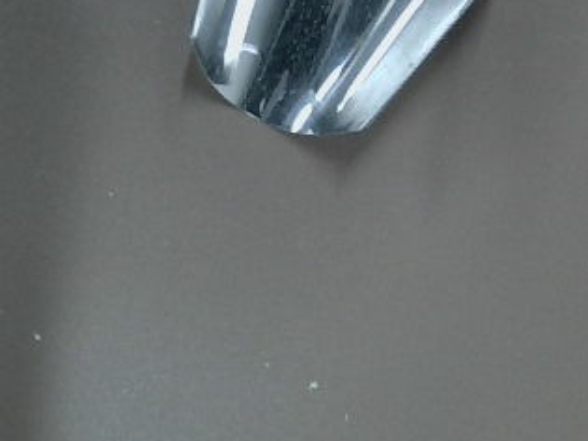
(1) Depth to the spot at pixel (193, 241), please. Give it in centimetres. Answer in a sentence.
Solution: The depth is 31.4 centimeters.
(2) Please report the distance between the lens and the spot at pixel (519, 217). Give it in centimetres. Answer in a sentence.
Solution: It's about 32.8 centimeters away.
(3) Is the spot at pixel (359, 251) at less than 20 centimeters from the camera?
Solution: Nope
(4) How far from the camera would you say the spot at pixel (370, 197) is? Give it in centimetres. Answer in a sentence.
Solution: Its depth is about 32.1 centimeters.
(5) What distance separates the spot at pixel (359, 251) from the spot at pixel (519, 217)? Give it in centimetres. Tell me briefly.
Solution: Best guess: 6.1 centimeters.
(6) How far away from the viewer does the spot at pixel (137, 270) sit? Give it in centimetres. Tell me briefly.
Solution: Around 31.2 centimeters.
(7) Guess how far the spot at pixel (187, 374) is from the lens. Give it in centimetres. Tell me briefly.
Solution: Somewhere near 31.8 centimeters.
